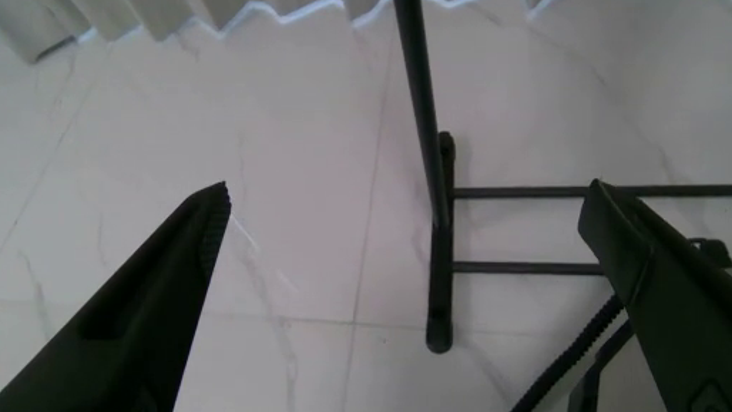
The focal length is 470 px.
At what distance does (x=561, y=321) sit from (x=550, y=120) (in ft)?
1.266

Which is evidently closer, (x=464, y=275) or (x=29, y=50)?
(x=464, y=275)

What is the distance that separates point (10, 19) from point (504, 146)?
1265mm

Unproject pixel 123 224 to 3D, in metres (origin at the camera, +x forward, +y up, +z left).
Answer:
(0.932, -0.037, 0.485)

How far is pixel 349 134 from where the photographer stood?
0.958 m

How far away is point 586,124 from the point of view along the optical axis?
0.867m

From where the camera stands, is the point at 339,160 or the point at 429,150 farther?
the point at 339,160

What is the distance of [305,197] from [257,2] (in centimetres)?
58.3

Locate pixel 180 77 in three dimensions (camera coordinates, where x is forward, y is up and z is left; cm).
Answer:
(111.9, 30.7, 44.5)

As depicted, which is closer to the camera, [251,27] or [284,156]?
[284,156]

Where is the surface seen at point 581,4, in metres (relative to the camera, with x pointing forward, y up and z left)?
(1.007, 0.437, -0.470)

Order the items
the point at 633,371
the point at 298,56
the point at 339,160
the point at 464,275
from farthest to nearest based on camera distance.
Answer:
the point at 298,56
the point at 339,160
the point at 464,275
the point at 633,371

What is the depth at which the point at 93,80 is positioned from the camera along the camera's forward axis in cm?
116.9

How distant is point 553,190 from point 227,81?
2.468ft

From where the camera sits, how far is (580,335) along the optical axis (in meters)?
0.689

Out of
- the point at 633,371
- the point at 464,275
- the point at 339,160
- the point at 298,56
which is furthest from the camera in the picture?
the point at 298,56

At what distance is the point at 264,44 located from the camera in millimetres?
1125

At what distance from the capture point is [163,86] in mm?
1114

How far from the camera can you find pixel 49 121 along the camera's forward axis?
1.120 meters

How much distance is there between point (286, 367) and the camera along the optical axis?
2.465ft

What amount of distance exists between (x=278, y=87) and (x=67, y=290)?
1.928 feet

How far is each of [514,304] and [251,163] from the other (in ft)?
1.885

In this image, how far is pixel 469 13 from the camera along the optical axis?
3.460 ft
